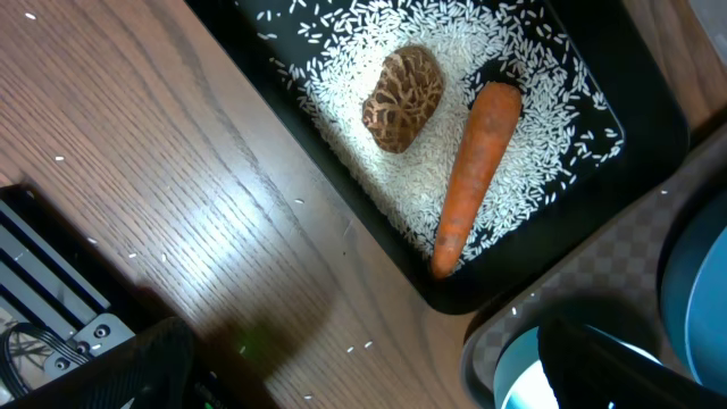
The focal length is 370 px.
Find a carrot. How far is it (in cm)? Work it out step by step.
Location: (498, 103)
Edges: (437, 277), (505, 85)
Size in the image = sqrt((505 - 437)**2 + (277 - 85)**2) = 204 px
True size ~ 13.0 cm
Distance from the camera = focal length * true size / size in the image = 370 * 13.0 / 204 = 23.6 cm
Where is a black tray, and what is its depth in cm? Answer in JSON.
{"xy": [493, 277], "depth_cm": 25.0}
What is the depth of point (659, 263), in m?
0.271
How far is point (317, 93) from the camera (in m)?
0.239
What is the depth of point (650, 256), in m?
0.269
